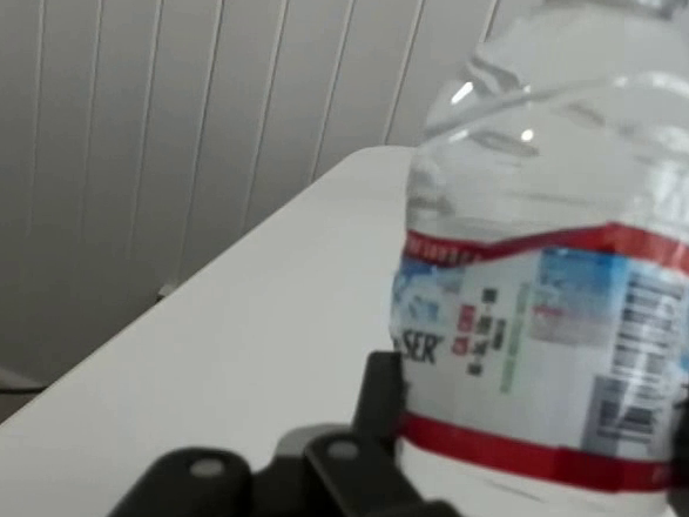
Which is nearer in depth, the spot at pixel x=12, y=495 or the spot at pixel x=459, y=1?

spot at pixel x=12, y=495

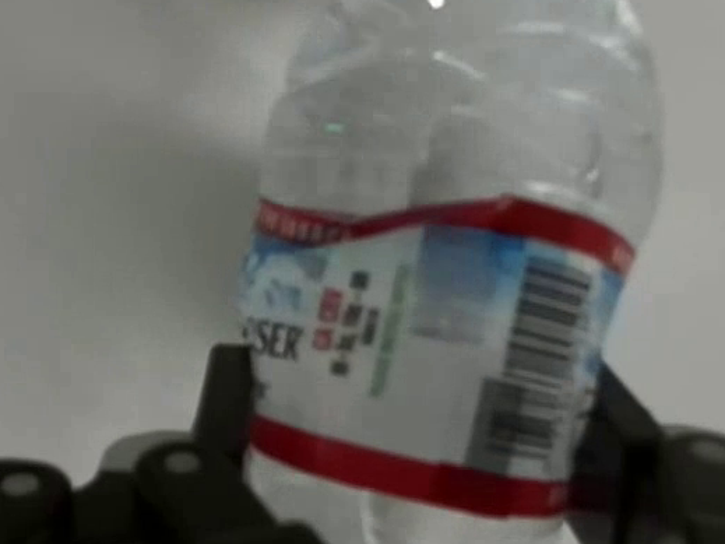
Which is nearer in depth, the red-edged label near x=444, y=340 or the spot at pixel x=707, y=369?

red-edged label near x=444, y=340

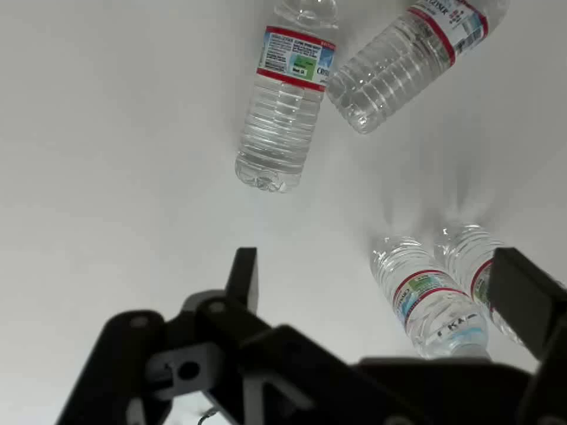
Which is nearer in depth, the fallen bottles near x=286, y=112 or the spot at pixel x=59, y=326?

fallen bottles near x=286, y=112

